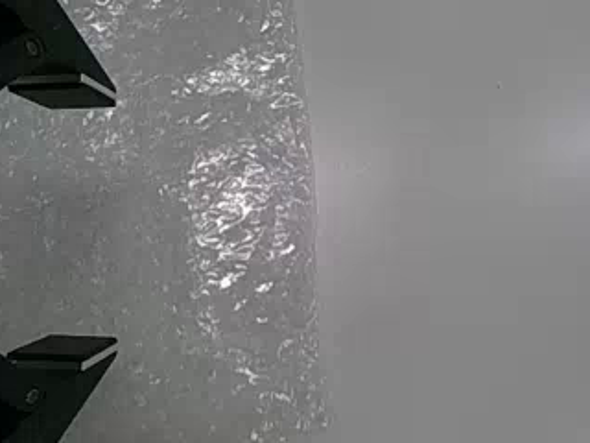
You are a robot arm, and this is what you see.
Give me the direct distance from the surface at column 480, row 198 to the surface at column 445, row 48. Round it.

roughly 4 inches

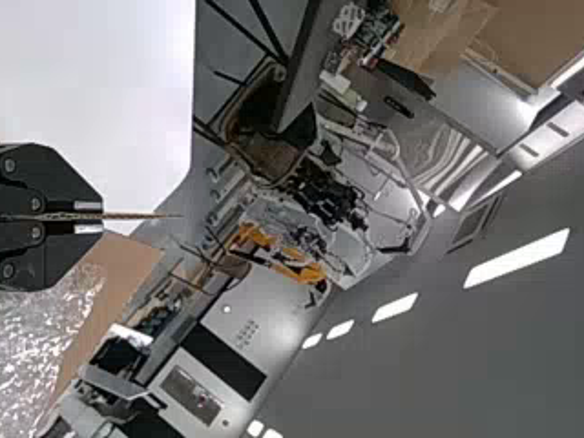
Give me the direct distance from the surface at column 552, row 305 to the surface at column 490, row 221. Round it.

roughly 81 inches

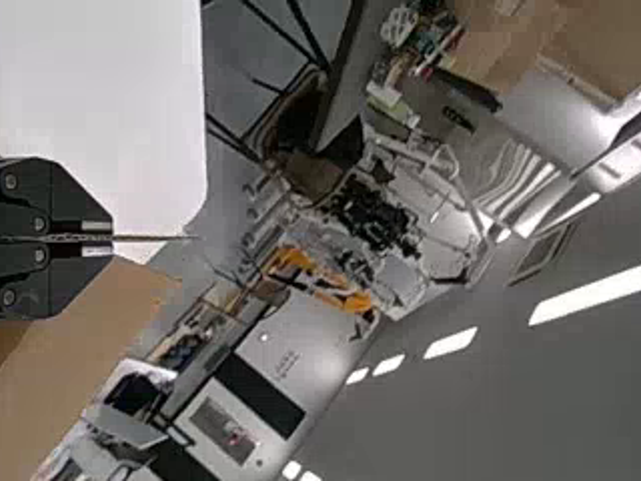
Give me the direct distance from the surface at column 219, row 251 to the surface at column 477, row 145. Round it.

roughly 107 inches

